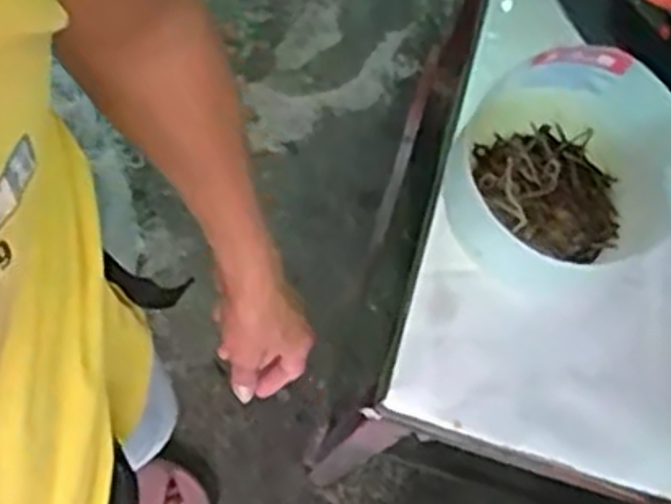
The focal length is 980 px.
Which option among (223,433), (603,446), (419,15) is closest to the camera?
(603,446)

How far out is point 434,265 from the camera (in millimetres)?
748

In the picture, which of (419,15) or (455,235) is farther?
(419,15)

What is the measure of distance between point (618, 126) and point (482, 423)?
0.794 ft

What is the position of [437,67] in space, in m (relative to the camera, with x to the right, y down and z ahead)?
(0.141, -0.256, 1.363)

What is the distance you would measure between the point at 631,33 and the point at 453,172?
220 mm

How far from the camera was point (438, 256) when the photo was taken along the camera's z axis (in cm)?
75.0

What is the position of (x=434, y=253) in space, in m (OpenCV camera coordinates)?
(0.074, 0.001, 0.750)

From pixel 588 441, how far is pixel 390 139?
36.23 inches

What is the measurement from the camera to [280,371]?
778 mm

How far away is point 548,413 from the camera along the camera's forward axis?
71.8 cm

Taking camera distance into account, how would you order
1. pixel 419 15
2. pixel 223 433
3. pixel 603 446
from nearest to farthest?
1. pixel 603 446
2. pixel 223 433
3. pixel 419 15

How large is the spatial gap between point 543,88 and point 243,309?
285mm

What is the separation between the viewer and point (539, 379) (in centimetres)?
72.6

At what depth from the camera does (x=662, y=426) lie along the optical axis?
72.5 cm

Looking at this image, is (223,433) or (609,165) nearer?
(609,165)

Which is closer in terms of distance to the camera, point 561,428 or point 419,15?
point 561,428

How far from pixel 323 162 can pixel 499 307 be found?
2.931 feet

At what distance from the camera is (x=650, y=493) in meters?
0.71

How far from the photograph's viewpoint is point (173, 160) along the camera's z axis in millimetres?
555

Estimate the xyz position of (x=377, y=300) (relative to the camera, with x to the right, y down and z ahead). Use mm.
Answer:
(62, 73, 1507)

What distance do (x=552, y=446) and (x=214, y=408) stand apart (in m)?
0.83

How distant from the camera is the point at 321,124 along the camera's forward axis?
5.301ft
